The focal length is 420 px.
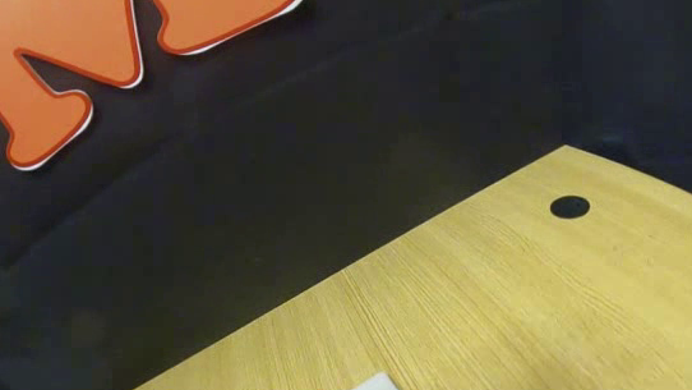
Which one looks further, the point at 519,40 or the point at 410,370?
the point at 519,40

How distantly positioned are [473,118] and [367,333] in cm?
33.3

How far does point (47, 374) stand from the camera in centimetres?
46.2

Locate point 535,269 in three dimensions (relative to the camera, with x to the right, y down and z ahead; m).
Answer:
(0.212, 0.080, 0.415)

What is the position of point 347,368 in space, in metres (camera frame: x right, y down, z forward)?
(0.005, 0.208, 0.400)

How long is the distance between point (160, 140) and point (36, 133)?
141 millimetres

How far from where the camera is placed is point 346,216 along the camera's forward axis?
20.42 inches

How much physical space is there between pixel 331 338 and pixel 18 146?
0.445 metres

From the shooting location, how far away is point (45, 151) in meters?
0.353

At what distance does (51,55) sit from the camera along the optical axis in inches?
12.36

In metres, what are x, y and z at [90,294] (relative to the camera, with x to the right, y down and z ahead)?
(-0.332, 0.128, 0.441)

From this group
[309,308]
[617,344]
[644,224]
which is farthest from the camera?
[309,308]

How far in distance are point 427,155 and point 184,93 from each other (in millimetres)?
296

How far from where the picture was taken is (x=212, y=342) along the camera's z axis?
539 mm

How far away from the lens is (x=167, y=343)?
513 mm

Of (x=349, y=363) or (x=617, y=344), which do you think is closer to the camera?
(x=617, y=344)

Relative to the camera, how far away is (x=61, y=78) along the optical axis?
0.329m

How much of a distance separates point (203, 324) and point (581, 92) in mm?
682

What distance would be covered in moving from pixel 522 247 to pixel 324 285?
27.1 cm

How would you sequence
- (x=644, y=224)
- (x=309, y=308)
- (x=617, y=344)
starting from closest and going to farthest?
(x=617, y=344) < (x=644, y=224) < (x=309, y=308)

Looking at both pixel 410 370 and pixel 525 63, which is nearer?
pixel 410 370

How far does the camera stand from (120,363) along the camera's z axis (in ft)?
1.648

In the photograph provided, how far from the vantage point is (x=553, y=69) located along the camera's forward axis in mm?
504
